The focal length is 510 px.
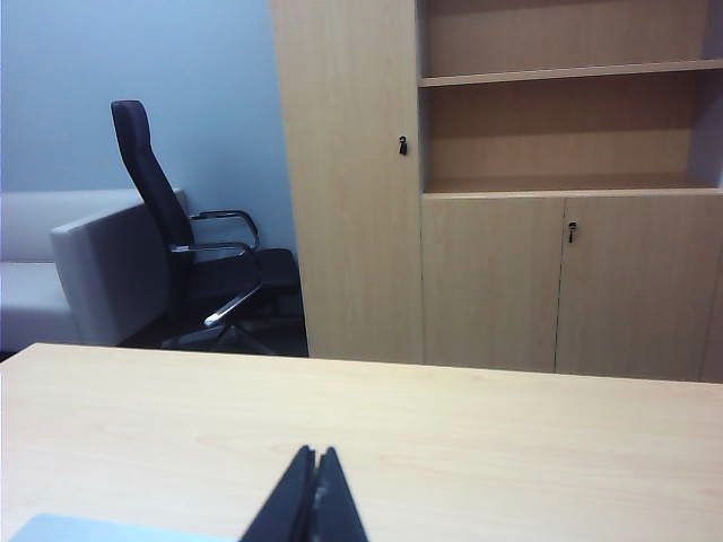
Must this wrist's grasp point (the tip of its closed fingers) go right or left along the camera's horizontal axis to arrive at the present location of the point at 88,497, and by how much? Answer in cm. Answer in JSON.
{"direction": "left", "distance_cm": 30.5}

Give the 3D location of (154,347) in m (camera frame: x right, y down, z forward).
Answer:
(-0.992, 0.361, 2.393)

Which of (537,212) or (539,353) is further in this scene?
(539,353)

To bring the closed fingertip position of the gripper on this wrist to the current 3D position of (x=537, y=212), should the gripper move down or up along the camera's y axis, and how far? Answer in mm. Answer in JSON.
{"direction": "up", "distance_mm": 243}

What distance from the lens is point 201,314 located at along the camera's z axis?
2269 millimetres

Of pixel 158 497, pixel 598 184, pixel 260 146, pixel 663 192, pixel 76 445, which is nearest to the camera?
pixel 158 497

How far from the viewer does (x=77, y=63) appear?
2574 millimetres

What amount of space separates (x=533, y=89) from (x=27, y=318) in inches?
92.64

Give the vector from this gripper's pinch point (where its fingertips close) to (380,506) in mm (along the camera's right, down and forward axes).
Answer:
(22, 212, 446)

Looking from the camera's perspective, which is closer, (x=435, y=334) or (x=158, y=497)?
(x=158, y=497)

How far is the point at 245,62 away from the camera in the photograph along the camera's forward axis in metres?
2.416

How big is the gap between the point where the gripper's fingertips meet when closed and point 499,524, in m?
0.487

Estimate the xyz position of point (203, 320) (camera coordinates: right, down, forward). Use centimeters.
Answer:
(-72.1, 22.3, 226.0)

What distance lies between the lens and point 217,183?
104.76 inches

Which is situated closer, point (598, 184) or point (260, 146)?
point (598, 184)

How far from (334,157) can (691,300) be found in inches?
55.17

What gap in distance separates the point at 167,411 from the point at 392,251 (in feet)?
4.558

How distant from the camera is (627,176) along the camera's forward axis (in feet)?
7.082

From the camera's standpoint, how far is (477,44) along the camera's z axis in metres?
2.111

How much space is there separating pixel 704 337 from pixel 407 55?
1477 millimetres

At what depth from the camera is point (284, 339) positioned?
8.207 feet

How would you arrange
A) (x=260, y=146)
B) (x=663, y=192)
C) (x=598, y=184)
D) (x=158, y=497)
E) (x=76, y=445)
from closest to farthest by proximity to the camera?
(x=158, y=497), (x=76, y=445), (x=663, y=192), (x=598, y=184), (x=260, y=146)

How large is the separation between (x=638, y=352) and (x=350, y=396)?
161.7 cm

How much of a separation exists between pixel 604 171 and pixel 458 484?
199.8 centimetres

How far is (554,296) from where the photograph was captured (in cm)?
195.7

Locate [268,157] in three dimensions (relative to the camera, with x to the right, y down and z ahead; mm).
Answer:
(-495, -556, 2554)

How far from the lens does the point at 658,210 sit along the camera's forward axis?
5.840 ft
